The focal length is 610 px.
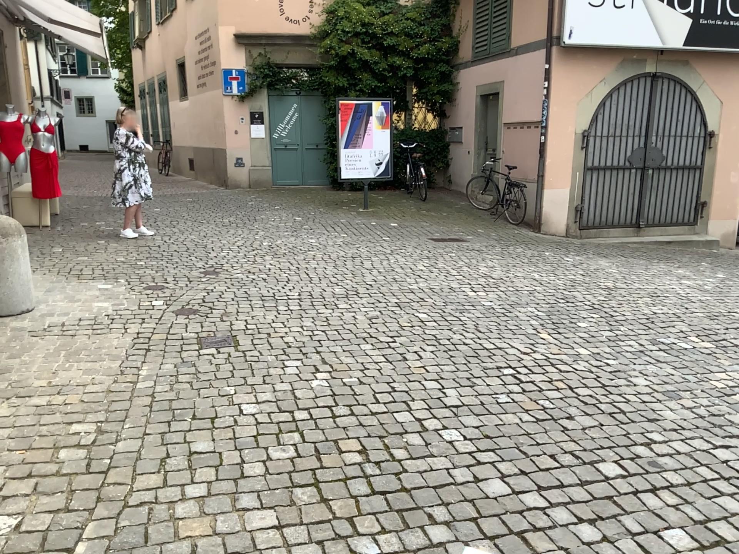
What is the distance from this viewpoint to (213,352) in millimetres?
3840

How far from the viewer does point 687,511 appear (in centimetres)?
244

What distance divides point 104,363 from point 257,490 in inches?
64.8

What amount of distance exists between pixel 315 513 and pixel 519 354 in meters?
2.28

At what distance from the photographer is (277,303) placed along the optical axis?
16.3ft

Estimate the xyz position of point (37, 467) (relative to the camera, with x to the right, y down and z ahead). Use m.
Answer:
(-1.30, 0.76, 2.45)

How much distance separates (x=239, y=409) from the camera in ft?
10.0

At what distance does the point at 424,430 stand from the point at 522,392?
2.71 ft

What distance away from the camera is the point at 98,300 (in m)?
4.87

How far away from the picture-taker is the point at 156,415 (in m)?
2.96

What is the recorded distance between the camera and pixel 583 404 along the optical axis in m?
3.40

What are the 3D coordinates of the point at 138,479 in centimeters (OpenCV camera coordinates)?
(-89, 80, 242)

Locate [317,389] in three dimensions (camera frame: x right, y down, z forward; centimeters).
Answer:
(-25, 62, 335)

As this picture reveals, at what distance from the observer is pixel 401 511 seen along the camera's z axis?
232 cm

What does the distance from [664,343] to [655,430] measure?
1755mm

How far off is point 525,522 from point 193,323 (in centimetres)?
285

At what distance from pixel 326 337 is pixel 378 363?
0.57m

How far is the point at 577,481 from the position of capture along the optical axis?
2.59 meters
